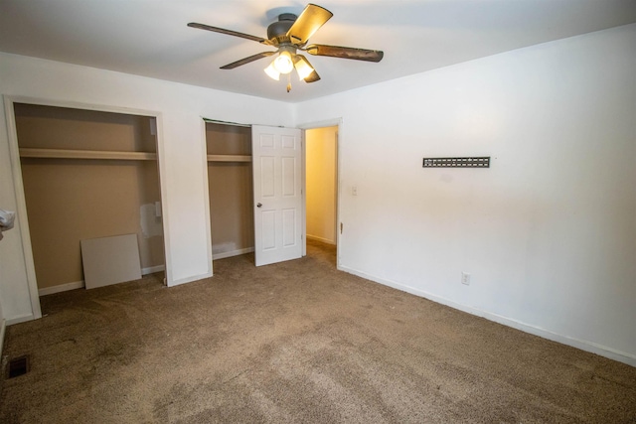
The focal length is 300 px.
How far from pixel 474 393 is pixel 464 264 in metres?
1.33

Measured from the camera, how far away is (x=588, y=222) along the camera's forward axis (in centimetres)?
228

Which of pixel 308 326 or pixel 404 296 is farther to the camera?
pixel 404 296

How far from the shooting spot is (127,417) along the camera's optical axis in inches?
67.9

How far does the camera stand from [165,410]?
1776 millimetres

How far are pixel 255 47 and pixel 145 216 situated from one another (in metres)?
2.80

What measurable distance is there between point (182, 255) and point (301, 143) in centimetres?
237

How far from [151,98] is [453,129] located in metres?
3.29

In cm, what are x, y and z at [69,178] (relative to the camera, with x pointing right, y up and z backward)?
(-292, 40, -347)

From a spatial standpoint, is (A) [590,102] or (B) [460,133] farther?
(B) [460,133]

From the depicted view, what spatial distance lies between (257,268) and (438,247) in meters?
2.49

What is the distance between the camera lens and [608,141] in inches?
85.1

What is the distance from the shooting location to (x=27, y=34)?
2242 mm

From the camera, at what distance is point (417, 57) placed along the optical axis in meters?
2.69

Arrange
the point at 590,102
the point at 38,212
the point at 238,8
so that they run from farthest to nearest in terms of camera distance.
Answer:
the point at 38,212 → the point at 590,102 → the point at 238,8

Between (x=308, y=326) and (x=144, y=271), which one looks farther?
(x=144, y=271)

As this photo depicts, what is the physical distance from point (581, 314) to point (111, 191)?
5.04 metres

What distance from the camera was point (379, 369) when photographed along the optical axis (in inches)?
84.0

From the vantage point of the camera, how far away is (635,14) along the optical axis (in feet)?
6.23

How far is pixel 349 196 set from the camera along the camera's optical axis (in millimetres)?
4008

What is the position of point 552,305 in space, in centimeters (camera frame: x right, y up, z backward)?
(196, -78, -249)

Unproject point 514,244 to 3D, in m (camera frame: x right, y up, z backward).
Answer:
(1.75, -0.29, -2.65)

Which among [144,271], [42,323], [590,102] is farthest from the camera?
[144,271]
